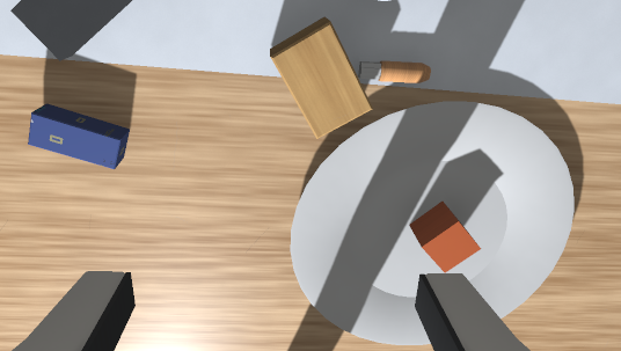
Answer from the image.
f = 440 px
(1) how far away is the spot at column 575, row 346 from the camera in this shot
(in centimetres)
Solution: Depth: 48.6 cm.
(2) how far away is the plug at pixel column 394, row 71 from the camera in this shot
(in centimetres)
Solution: Depth: 32.9 cm.
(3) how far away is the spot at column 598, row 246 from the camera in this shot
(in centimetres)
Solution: Depth: 43.2 cm.
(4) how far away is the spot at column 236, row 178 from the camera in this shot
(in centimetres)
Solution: Depth: 37.0 cm.
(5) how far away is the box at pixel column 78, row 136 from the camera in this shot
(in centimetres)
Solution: Depth: 31.6 cm.
